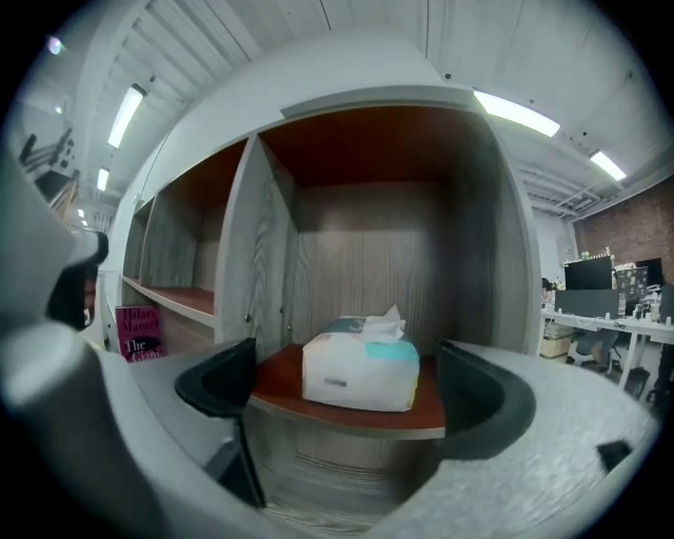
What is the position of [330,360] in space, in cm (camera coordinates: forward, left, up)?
(10.5, 0.6, -6.8)

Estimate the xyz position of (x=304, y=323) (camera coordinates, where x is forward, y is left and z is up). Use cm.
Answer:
(24.5, 5.4, -9.2)

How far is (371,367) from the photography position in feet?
0.317

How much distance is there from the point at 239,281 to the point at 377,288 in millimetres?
178

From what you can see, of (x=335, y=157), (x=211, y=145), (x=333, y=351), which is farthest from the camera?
(x=211, y=145)

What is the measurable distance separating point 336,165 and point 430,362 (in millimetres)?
306

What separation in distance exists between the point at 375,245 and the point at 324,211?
10.4 centimetres

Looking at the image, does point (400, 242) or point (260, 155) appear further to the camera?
point (400, 242)

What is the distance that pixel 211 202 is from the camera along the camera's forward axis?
0.300 metres

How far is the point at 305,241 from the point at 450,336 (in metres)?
0.270

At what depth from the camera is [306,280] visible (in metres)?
0.252

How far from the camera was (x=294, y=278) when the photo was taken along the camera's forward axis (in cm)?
25.5

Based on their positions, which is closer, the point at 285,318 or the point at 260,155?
the point at 260,155

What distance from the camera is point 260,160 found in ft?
0.517

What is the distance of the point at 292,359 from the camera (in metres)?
0.187

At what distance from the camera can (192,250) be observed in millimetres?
318

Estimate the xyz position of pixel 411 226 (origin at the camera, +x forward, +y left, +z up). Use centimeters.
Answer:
(22.5, -11.1, 6.1)

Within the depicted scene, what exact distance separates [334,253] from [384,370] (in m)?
0.183

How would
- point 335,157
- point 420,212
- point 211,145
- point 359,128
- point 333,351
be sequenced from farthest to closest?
point 211,145, point 420,212, point 335,157, point 359,128, point 333,351

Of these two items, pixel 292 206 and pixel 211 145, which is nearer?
pixel 292 206

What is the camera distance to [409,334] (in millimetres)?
209

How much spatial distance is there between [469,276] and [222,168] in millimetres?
386

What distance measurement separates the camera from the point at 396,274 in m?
0.223
